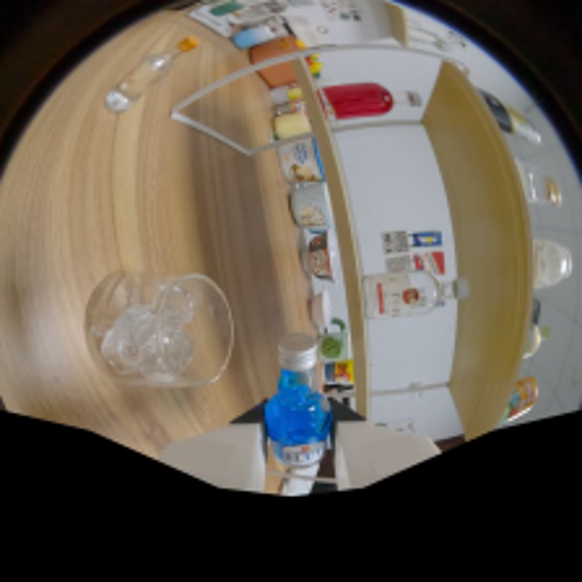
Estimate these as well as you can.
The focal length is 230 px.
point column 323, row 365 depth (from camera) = 0.695 meters
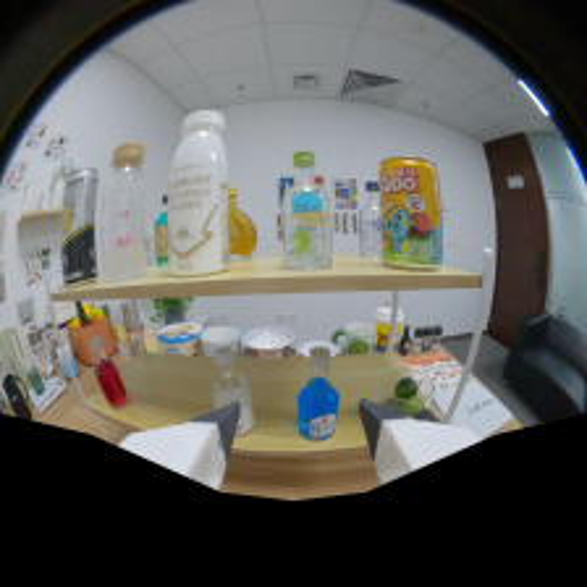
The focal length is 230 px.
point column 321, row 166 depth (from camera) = 1.786 meters
